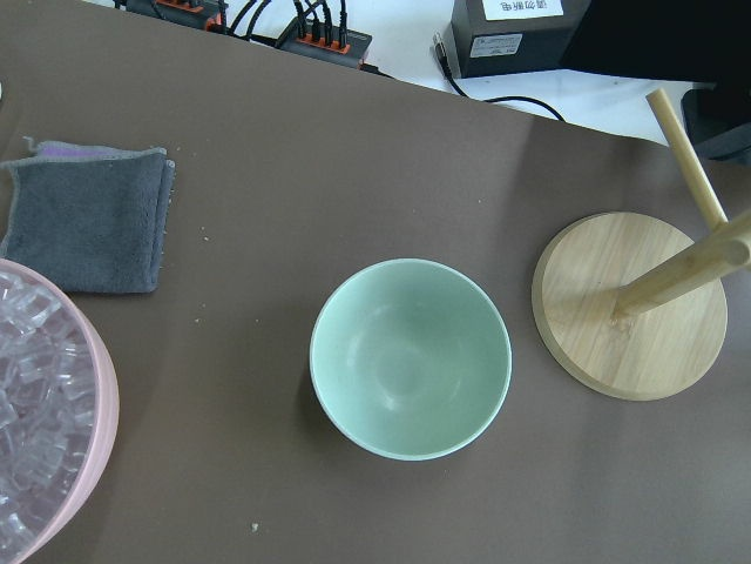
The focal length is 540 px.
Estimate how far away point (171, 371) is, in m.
0.413
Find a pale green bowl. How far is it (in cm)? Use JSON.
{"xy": [411, 347], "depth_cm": 40.7}
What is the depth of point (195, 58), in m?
0.491
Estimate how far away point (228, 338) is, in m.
0.421
